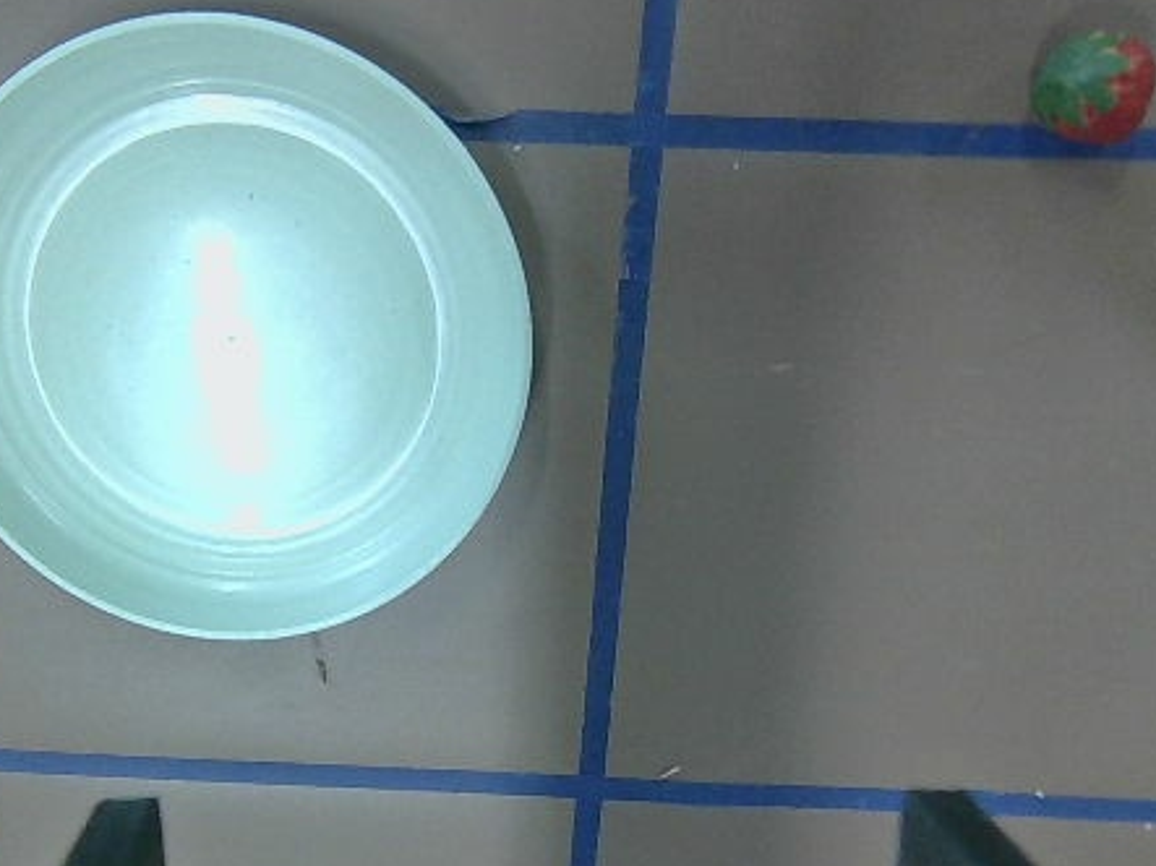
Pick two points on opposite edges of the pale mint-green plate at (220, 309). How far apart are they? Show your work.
Real size ≈ 19.4 cm
Edge pixels: (129, 616), (308, 35)
Apparent size = sqrt((308 - 129)^2 + (616 - 35)^2) = 608 px
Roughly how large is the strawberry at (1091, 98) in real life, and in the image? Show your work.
Real size ≈ 3.0 cm
Edge pixels: (1085, 143), (1101, 32)
Apparent size = sqrt((1101 - 1085)^2 + (143 - 32)^2) = 112 px
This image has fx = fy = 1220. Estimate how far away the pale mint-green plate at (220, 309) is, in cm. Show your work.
Distance = focal length * real size / apparent size = 1220 * 19.4 / 608 = 38.9 cm
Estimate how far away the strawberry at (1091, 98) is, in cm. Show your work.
Distance = focal length * real size / apparent size = 1220 * 3.0 / 112 = 32.7 cm
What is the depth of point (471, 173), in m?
0.363
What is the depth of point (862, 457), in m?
0.411
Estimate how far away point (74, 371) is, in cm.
40.3
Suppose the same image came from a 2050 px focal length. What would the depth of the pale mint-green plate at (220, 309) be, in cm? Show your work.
Distance = focal length * real size / apparent size = 2050 * 19.4 / 608 = 65.4 cm
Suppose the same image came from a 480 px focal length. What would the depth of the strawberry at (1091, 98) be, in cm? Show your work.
Distance = focal length * real size / apparent size = 480 * 3.0 / 112 = 12.9 cm
